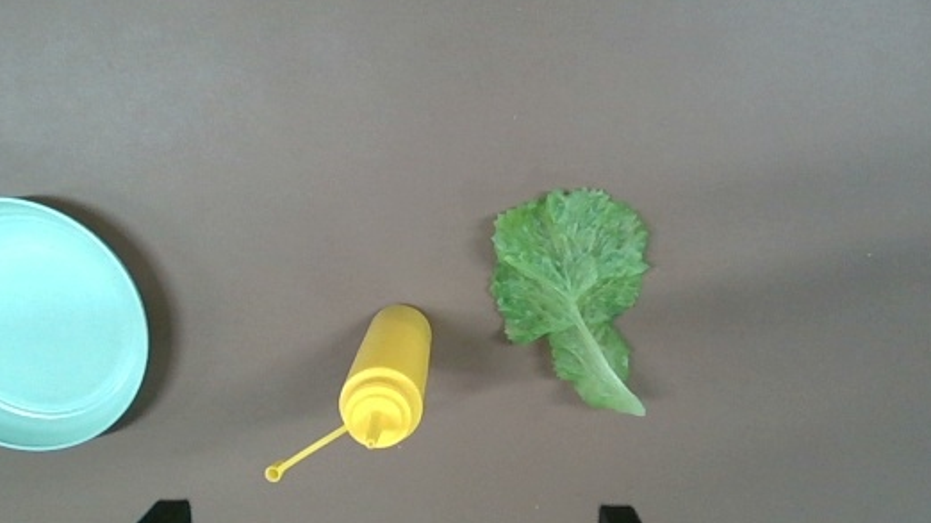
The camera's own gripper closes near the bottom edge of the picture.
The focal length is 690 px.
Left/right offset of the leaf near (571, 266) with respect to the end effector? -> 10.2 cm right
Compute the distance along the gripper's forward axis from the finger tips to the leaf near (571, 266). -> ~33.0 cm
